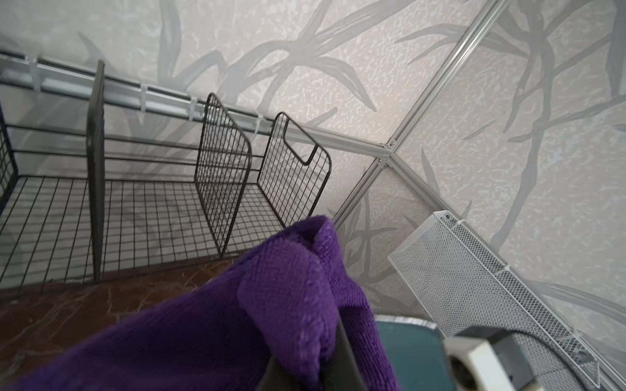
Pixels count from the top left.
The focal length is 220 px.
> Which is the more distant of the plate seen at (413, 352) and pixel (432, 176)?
pixel (432, 176)
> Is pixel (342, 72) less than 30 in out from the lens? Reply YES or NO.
YES
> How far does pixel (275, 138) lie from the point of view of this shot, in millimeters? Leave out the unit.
412
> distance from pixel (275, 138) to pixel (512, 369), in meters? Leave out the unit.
0.391
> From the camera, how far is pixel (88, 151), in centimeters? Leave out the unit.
15.2
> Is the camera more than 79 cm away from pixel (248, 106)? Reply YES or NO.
NO
